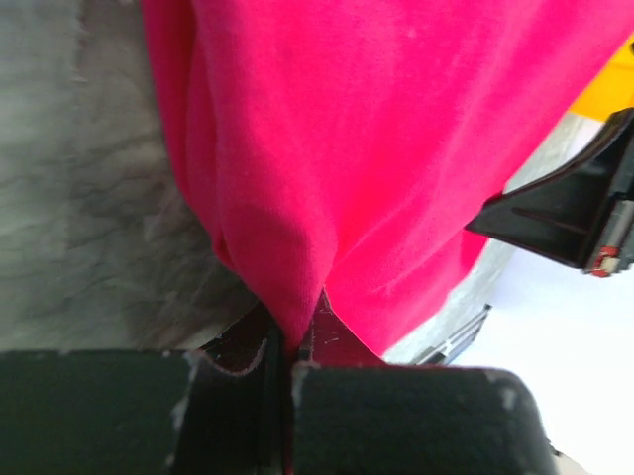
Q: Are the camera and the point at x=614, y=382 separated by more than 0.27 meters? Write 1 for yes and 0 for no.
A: 1
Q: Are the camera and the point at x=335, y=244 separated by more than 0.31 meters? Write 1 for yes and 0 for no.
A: 0
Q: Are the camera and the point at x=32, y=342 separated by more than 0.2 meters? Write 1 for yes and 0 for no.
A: 0
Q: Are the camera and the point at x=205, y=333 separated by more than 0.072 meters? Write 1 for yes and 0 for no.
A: 1
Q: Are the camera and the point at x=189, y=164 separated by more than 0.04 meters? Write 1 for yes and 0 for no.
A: 1
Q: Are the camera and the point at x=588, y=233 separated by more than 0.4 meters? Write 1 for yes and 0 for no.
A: 0
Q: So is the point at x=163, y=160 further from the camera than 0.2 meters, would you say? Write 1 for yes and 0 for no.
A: 0
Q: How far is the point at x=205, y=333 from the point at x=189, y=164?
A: approx. 0.071 meters
